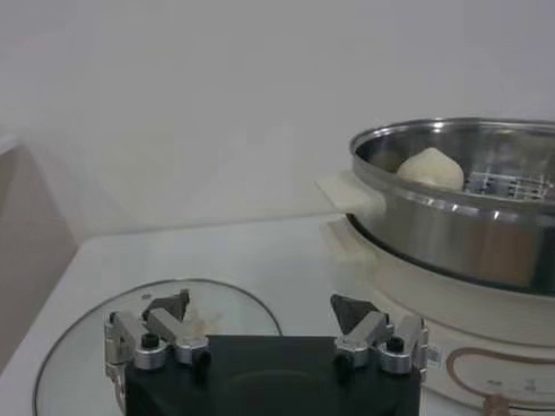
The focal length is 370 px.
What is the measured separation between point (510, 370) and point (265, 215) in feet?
1.587

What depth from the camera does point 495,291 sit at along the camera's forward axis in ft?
0.963

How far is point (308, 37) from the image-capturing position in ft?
2.039

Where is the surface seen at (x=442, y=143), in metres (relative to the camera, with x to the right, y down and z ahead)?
(0.212, -0.084, 0.497)

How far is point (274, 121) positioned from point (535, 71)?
483 mm

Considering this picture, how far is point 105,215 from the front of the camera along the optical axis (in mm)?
687

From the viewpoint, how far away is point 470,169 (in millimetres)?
500

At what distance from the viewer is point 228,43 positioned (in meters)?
0.604

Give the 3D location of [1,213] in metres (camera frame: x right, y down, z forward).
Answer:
(-0.515, 0.009, 0.651)

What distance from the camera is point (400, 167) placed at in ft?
1.585

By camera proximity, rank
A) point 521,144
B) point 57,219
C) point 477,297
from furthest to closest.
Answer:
point 57,219
point 521,144
point 477,297

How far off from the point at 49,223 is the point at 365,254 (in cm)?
60.4

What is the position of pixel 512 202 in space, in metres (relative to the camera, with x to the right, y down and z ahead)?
(0.162, -0.004, 0.270)

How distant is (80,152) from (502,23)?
0.764 meters

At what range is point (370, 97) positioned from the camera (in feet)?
2.233

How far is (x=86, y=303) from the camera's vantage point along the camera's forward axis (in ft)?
1.685

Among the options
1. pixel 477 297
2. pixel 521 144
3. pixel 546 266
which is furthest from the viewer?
pixel 521 144

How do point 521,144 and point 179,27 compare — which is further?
point 179,27

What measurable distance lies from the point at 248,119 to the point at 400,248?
408 millimetres

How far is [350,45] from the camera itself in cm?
63.8

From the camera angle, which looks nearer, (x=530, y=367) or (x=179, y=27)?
(x=530, y=367)

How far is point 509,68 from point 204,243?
0.633 meters

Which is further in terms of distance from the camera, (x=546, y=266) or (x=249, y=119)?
(x=249, y=119)
